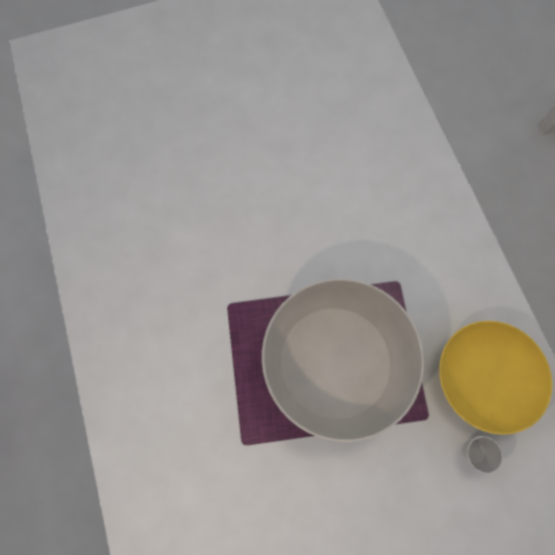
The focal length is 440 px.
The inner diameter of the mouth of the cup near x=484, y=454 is 5.4 centimetres.
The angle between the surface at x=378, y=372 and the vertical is 90 deg.
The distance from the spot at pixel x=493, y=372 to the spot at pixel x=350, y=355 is 25.7 centimetres.
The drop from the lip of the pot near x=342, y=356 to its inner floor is 10.5 centimetres.
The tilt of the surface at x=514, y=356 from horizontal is 33 deg.
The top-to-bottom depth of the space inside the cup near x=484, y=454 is 4.3 centimetres.
